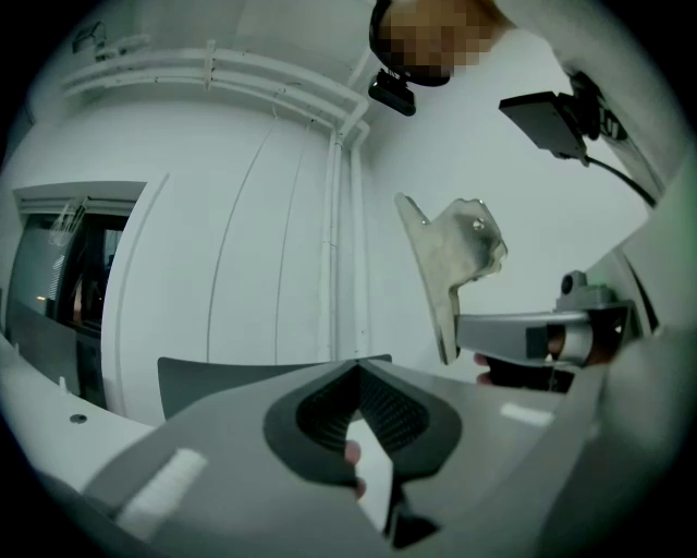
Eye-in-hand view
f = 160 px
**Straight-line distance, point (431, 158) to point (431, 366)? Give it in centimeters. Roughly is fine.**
Around 117cm

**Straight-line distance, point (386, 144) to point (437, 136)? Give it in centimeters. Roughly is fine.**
Around 63cm

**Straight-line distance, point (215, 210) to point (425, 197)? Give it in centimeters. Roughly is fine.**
Around 113cm

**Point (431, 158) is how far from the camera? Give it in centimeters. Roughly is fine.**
Around 83cm

